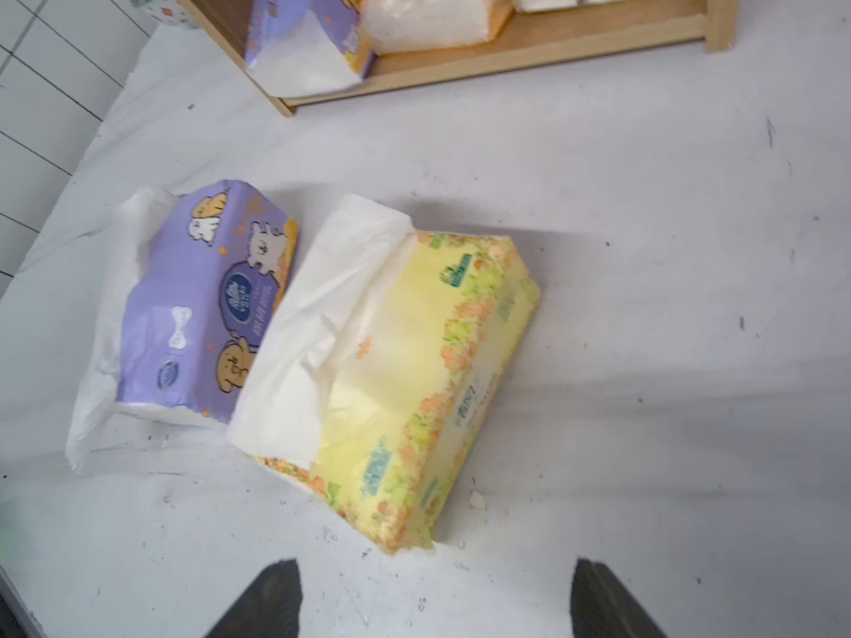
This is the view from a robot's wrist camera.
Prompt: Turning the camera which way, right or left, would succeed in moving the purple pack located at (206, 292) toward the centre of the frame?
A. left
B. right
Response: A

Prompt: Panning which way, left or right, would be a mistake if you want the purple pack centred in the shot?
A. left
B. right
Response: B

